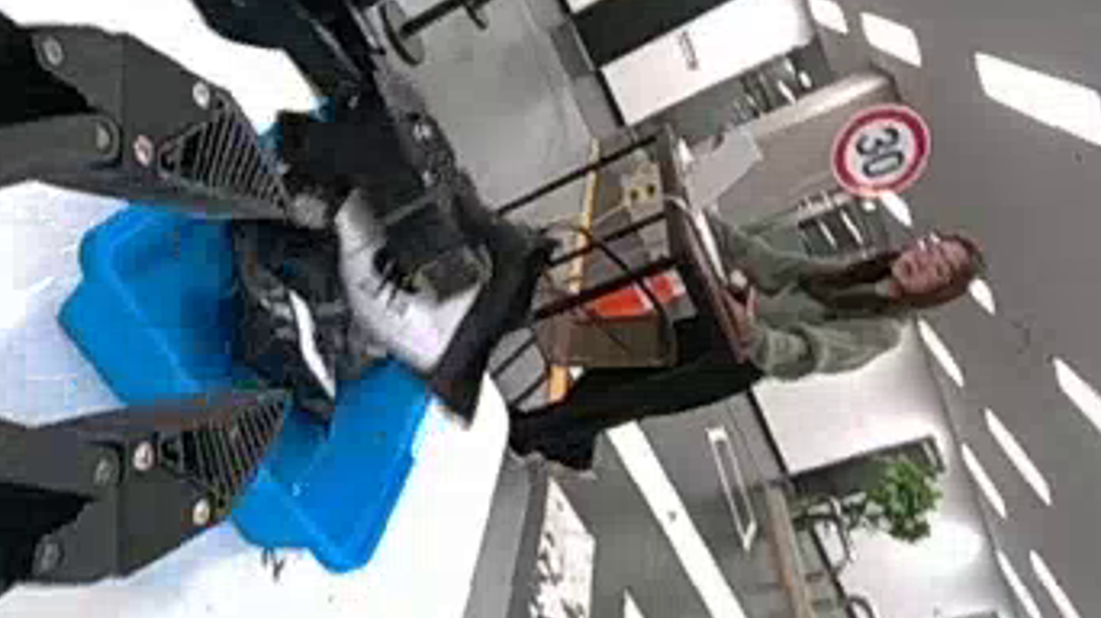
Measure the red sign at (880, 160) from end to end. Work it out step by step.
True size ≈ 39.7 cm
Edge pixels: (880, 107), (880, 191)
Size in pixels = 191 - 107 = 84 px
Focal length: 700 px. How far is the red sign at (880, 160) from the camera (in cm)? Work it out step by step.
Distance from the camera = focal length × true size / size in pixels = 700 × 39.7 / 84 = 330.8 cm
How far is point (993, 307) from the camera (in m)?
5.079
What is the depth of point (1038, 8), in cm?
316.0
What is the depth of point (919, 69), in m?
4.655
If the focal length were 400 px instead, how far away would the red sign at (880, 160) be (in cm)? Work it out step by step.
Distance from the camera = focal length × true size / size in pixels = 400 × 39.7 / 84 = 189.0 cm
